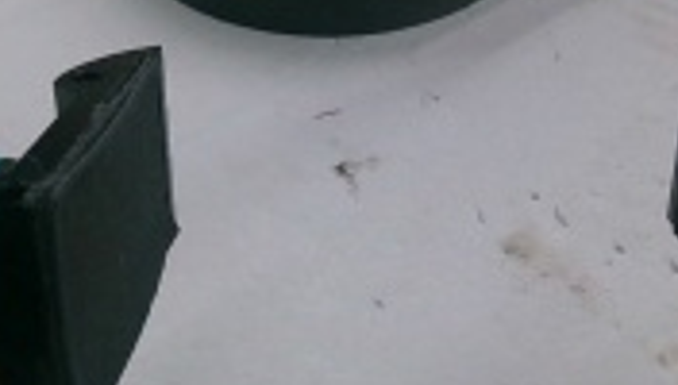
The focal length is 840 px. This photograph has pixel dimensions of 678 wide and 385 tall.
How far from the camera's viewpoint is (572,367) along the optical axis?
0.624ft

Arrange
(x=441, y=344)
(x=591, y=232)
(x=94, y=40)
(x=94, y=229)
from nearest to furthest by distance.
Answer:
(x=94, y=229) < (x=441, y=344) < (x=591, y=232) < (x=94, y=40)

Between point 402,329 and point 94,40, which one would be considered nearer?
point 402,329

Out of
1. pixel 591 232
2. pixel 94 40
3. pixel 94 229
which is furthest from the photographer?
pixel 94 40

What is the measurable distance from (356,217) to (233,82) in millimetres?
65

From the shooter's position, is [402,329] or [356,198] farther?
[356,198]

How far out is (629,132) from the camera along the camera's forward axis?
241 mm

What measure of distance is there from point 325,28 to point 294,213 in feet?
0.250

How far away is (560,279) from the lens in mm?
206

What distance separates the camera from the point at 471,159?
0.233 metres

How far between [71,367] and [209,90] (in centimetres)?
17.8

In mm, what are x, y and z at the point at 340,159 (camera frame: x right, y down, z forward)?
(1, -9, 233)

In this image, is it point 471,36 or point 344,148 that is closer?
point 344,148

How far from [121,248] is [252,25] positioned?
19.0cm

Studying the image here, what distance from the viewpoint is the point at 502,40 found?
0.885ft

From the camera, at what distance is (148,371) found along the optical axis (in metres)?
0.188

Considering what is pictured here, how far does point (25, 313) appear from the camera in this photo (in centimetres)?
7.7

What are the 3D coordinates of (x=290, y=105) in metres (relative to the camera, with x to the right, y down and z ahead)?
(-0.014, -0.026, 0.247)

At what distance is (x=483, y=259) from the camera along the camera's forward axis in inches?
8.27

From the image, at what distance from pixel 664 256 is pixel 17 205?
0.177 m

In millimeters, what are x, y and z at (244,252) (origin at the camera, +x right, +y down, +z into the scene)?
(-23, 14, 210)

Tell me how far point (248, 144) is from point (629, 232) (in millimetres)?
105

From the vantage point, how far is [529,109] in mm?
248
